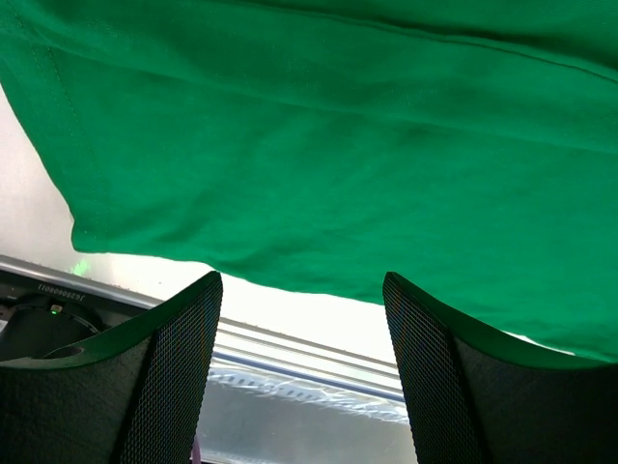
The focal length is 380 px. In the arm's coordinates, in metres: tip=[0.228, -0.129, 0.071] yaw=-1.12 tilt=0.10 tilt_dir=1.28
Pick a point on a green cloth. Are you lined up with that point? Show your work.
Green cloth: pixel (299, 145)
Spot straight below the gripper: (311, 180)
Gap right in the picture ≈ -0.006 m
Gap up in the picture ≈ 0.021 m
Picture right, in the arm's axes = (cos(yaw), sin(yaw)) = (cos(-1.12), sin(-1.12)) = (0.436, -0.900)
Picture up, in the arm's axes = (-sin(yaw), cos(yaw)) = (0.900, 0.436)
Move = gap right · picture right + gap up · picture up = -0.006 · (0.436, -0.900) + 0.021 · (0.900, 0.436) = (0.016, 0.015) m
New position = tip + move = (0.228, -0.129) + (0.016, 0.015) = (0.244, -0.114) m
Length of the move = √(0.016² + 0.015²) = 0.022 m
Lined up (within 0.02 m)? 0.022 ≥ 0.02, so no
